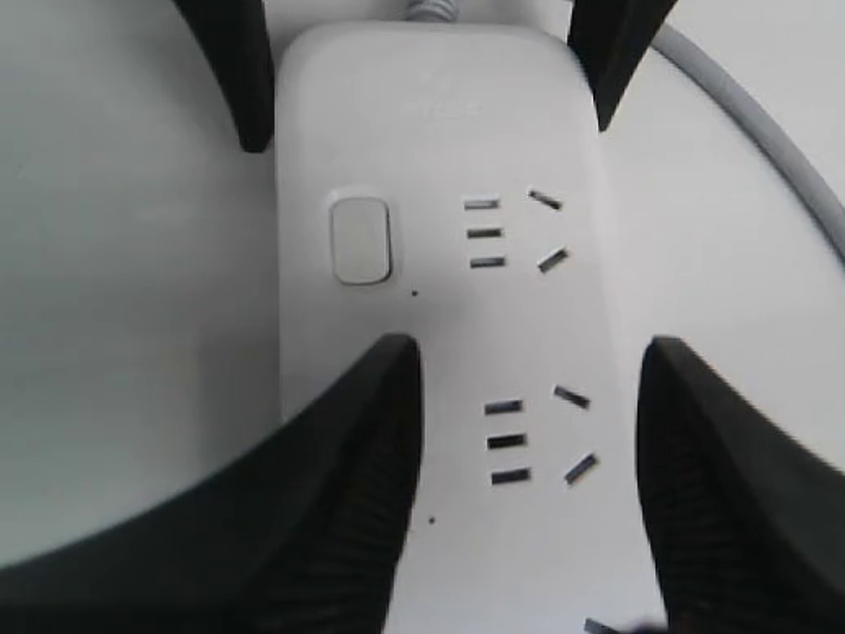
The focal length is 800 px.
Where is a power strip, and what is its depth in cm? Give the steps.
Position in the image: (437, 160)
Edges: (281, 353), (607, 309)
Apparent size = √((607 − 281)² + (353 − 309)²) = 329 px
Actual size ≈ 6.5 cm
Depth = focal length × actual size / apparent size = 800 × 6.5 / 329 = 15.8 cm
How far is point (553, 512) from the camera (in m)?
0.15
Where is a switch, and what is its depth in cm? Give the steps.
Position in the image: (362, 242)
Edges: (362, 198), (362, 285)
Apparent size = 285 − 198 = 87 px
Actual size ≈ 1.8 cm
Depth = focal length × actual size / apparent size = 800 × 1.8 / 87 = 16.6 cm
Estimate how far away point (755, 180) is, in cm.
22.1
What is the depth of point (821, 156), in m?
0.23
